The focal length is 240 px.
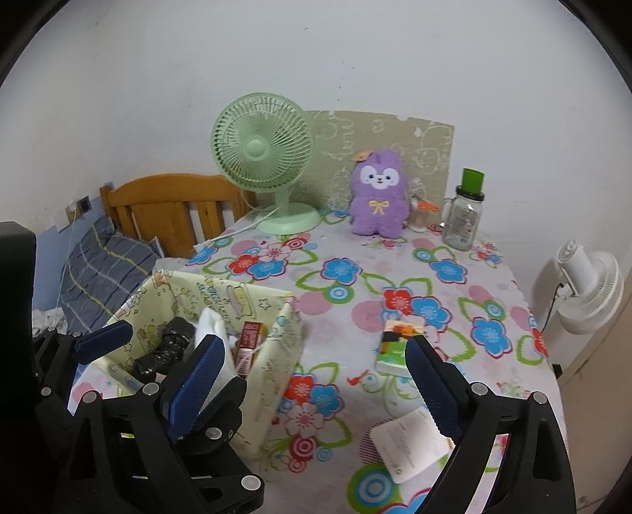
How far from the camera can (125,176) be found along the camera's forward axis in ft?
2.69

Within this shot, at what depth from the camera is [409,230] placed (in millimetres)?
577

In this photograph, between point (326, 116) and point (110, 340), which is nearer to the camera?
point (110, 340)

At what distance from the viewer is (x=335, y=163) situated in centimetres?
61.2

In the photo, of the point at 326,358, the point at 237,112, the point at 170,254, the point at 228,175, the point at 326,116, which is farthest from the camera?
the point at 170,254

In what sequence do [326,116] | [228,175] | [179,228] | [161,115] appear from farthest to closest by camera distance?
[179,228], [161,115], [326,116], [228,175]

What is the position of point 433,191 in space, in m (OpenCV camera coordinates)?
(0.320, -0.214, 0.575)

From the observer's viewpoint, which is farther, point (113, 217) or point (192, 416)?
point (113, 217)

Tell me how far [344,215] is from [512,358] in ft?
1.74

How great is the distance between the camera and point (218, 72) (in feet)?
1.66

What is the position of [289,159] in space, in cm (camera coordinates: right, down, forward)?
(-4.7, -21.5, 43.5)

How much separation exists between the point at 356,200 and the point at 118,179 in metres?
1.14

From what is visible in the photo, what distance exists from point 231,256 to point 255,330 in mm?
280

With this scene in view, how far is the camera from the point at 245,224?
617mm

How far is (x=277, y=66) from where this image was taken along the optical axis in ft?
1.57

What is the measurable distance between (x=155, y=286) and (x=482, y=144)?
2.481 feet

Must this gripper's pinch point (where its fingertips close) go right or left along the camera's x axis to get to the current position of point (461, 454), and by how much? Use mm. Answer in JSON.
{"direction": "right", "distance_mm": 36}

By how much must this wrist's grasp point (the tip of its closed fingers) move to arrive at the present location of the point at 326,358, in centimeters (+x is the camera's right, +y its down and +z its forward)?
(1.4, 7.2, 16.0)

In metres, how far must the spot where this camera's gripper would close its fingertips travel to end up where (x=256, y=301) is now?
0.14

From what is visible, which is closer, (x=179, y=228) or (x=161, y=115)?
(x=161, y=115)

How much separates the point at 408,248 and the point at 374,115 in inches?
13.57

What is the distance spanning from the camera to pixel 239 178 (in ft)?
1.56

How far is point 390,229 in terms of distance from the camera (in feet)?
1.72

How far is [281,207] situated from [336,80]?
371 mm

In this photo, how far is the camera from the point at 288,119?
0.39 metres

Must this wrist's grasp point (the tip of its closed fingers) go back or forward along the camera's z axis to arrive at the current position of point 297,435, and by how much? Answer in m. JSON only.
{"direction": "forward", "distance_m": 0.078}

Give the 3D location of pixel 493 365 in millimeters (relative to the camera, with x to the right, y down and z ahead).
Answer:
(249, 130, 251)
